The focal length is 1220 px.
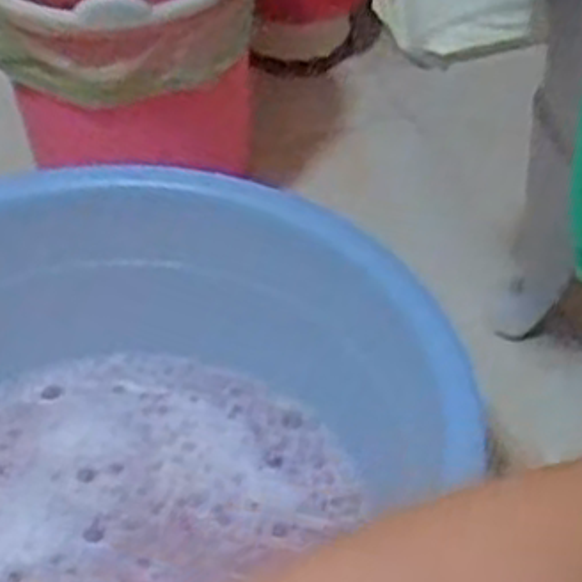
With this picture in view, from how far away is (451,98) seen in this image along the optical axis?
124.0 centimetres

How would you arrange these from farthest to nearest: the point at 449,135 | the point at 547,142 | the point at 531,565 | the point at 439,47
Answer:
the point at 449,135, the point at 547,142, the point at 439,47, the point at 531,565

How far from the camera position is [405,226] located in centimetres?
141.9

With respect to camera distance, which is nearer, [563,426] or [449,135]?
[563,426]

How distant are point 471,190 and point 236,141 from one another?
26.8 centimetres

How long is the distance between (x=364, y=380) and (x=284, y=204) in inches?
5.98

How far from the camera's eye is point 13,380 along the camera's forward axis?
39.69 inches

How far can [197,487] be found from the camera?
93.7 centimetres

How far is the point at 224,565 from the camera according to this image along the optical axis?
91.0cm

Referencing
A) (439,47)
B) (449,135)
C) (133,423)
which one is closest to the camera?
(439,47)

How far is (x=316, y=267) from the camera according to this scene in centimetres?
93.3

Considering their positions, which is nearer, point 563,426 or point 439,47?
point 439,47

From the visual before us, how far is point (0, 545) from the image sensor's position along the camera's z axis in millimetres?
906

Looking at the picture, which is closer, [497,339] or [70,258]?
[70,258]

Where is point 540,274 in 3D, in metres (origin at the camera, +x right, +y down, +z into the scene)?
(0.221, -0.015, 1.075)

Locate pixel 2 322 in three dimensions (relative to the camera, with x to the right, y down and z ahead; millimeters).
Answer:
(-227, 24, 977)

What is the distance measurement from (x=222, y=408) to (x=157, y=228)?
156mm

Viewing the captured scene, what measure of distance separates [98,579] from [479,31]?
1.550 feet

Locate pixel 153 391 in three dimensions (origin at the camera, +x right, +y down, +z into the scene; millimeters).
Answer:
(-112, 82, 1007)

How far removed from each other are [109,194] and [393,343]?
9.69 inches

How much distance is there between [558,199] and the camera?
928 millimetres

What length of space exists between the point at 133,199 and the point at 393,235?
545mm

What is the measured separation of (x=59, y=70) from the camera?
103.4 cm
